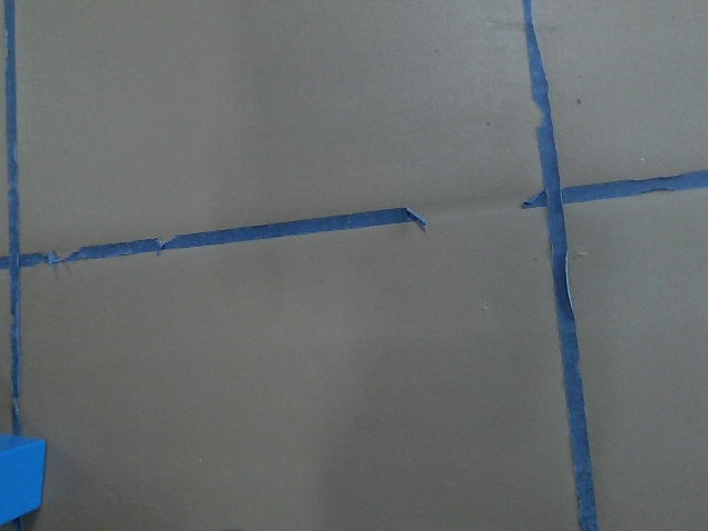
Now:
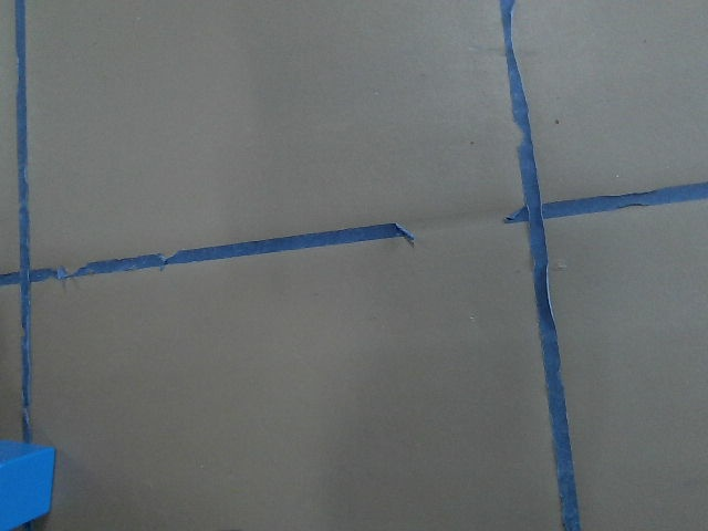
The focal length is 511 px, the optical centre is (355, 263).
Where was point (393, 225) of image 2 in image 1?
[404, 209]
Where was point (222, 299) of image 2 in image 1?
[223, 286]
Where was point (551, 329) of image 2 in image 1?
[570, 319]
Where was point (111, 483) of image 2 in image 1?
[105, 478]
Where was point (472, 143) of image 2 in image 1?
[489, 123]
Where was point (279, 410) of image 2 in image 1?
[282, 403]
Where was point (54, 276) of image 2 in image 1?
[45, 260]
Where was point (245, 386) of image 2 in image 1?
[246, 377]
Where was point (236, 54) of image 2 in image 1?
[238, 28]
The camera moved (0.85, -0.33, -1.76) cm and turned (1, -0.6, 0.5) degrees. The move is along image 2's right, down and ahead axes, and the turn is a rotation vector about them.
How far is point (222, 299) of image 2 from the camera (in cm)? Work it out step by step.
In image 1: (223, 286)
Lens distortion: small
Corrected for the turn = (223, 286) rotated by (-1, 0.6, -0.5) degrees = (229, 296)
Disparity in x = 229 − 222 = 7 px, too small to triangulate
Estimated depth ≈ 37.4 cm
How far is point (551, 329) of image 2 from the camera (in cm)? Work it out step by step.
In image 1: (570, 319)
Lens distortion: small
Corrected for the turn = (570, 319) rotated by (-1, 0.6, -0.5) degrees = (577, 326)
Disparity in x = 577 − 551 = 26 px
Pixels from centre = 577 − 355 = 222 px
Depth = (focal length × move right − pixels from centre × move ahead) ÷ disparity = (511 × 0.85 − 222 × (-1.76)) ÷ 26 = (434.35 − (-390.72)) ÷ 26 = 825.07 ÷ 26 = 31.7 cm
